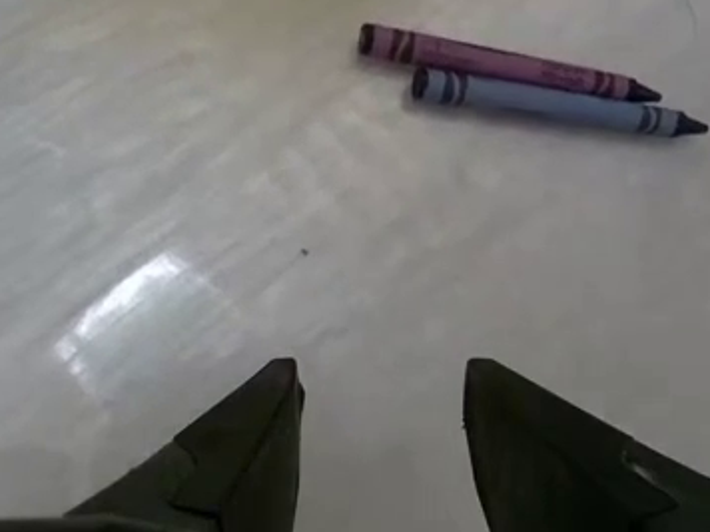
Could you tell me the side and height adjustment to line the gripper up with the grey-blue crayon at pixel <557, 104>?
right by 5.6 centimetres / up by 4.0 centimetres
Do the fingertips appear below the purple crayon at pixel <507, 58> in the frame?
yes
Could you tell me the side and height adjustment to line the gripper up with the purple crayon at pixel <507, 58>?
right by 4.1 centimetres / up by 5.2 centimetres
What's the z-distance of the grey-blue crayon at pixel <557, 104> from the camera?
18.1 centimetres
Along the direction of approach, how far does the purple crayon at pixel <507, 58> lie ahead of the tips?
9.3 centimetres
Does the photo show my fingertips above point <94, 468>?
yes
